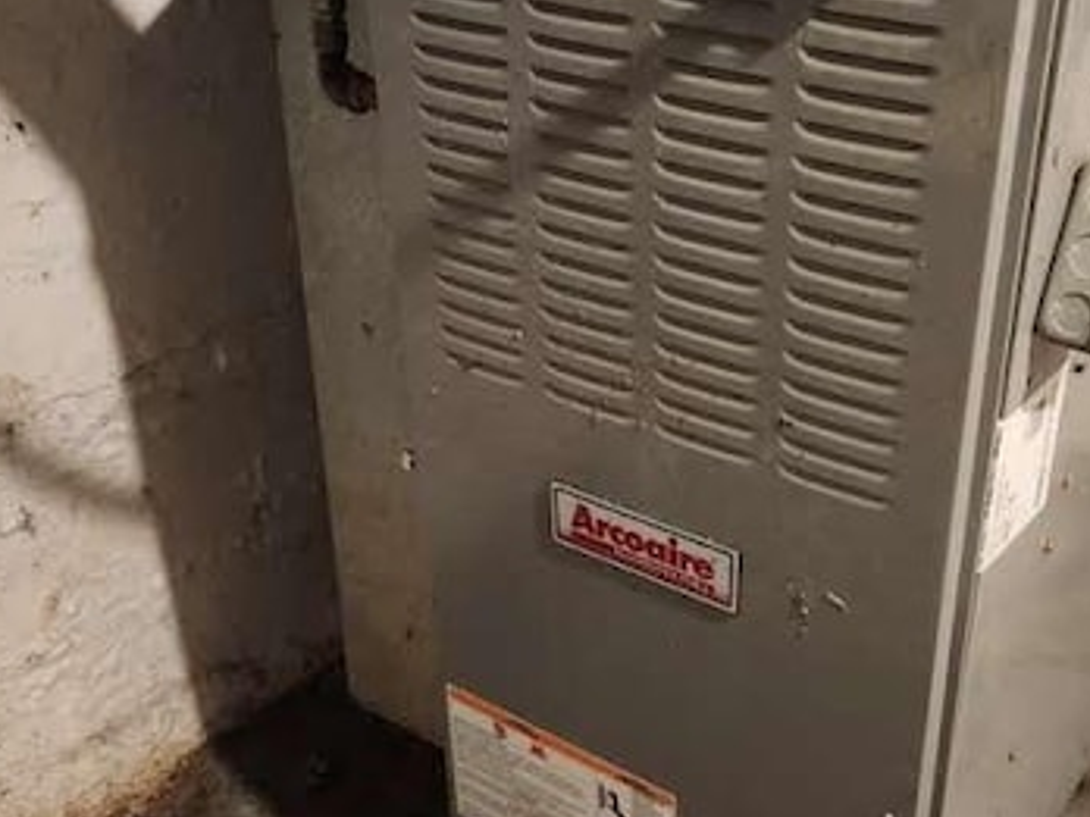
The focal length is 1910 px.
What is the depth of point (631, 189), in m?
1.094
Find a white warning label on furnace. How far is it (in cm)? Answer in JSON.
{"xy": [565, 809], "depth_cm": 135.3}
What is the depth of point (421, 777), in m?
1.738
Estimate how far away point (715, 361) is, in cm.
110.7
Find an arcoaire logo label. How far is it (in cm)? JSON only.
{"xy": [646, 549], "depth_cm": 119.8}
